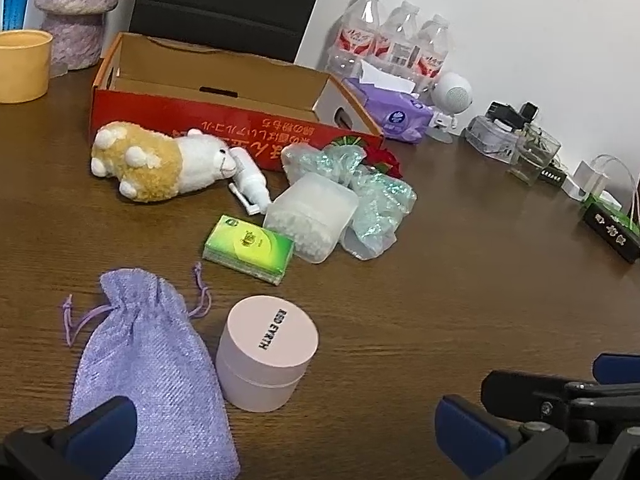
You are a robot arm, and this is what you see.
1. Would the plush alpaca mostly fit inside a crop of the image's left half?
Yes
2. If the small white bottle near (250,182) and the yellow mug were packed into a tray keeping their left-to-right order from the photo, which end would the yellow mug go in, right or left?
Left
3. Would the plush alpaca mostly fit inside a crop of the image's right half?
No
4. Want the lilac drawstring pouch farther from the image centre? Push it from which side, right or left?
Right
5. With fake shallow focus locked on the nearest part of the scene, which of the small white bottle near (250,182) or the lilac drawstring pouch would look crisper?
The lilac drawstring pouch
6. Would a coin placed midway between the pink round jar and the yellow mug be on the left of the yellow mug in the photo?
No
